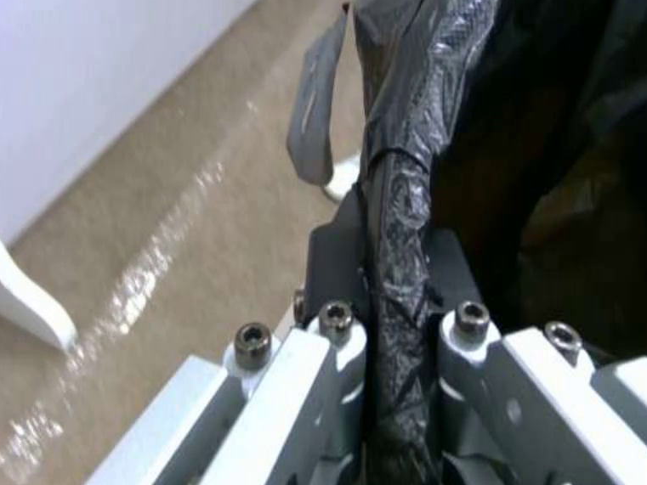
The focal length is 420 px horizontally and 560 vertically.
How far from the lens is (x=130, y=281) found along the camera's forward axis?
2.179 feet

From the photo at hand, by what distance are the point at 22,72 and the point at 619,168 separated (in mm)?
613

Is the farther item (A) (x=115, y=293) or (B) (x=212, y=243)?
(B) (x=212, y=243)

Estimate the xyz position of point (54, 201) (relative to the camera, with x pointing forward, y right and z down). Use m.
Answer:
(0.672, -0.429, -0.050)

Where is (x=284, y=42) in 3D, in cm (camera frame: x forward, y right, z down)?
(121.3, -11.3, -44.8)

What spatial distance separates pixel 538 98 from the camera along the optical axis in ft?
0.531

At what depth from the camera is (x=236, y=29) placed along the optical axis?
1.155 m

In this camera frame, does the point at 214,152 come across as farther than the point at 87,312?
Yes

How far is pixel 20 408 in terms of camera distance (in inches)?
20.83

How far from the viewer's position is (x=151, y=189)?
0.773m

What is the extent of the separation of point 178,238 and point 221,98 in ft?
1.132

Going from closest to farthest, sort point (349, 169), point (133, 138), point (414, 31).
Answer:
1. point (414, 31)
2. point (133, 138)
3. point (349, 169)

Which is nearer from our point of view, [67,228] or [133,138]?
[67,228]

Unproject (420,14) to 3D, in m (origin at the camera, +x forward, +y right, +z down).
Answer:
(0.116, 0.028, -0.050)

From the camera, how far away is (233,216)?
803mm

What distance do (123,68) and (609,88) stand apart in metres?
0.737

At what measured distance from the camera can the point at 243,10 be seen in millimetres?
1163

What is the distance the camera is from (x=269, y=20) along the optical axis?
4.101ft

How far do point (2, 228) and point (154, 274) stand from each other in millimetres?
204

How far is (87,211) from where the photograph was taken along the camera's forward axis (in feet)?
2.316

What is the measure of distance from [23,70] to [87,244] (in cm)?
23.2

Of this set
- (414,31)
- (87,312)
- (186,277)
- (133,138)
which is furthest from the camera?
(133,138)

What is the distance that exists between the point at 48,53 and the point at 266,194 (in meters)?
0.419
